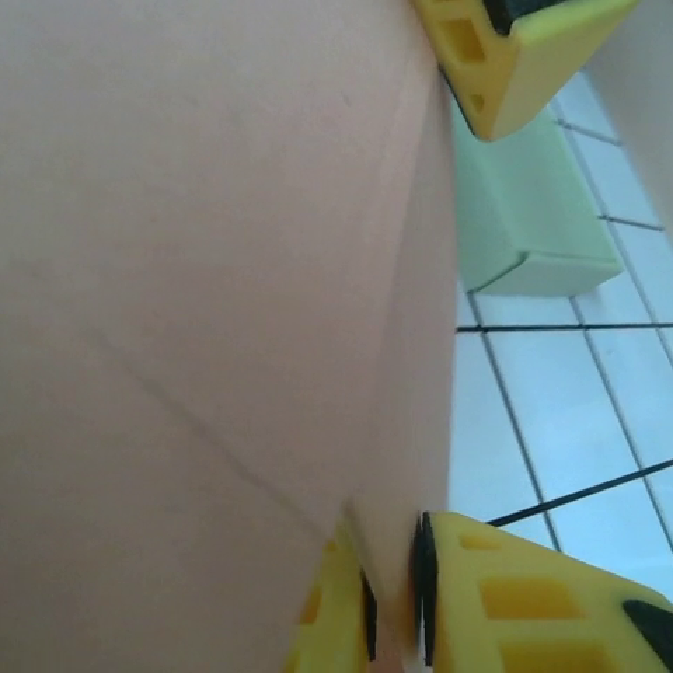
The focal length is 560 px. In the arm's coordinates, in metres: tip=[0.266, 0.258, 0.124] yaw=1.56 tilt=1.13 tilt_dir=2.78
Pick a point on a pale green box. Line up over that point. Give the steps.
Pale green box: at (534, 239)
Where the gripper would land: (188, 610)
Offset right in the picture ≈ 0.140 m
Offset up in the picture ≈ 0.188 m
Picture right, in the arm's axes = (cos(yaw), sin(yaw)) = (cos(1.56), sin(1.56)) = (0.011, 1.000)
Picture up, in the arm's axes = (-sin(yaw), cos(yaw)) = (-1.000, 0.011)
Move = offset right × picture right + offset up × picture up = 0.140 × (0.011, 1.000) + 0.188 × (-1.000, 0.011) = (-0.186, 0.142) m
Goal = tip + move = (0.266, 0.258) + (-0.186, 0.142) = (0.080, 0.400) m
Length of the move = √((-0.186)² + 0.142²) = 0.234 m
Lined up before the move (within 0.02 m)? 0.234 ≥ 0.02, so no
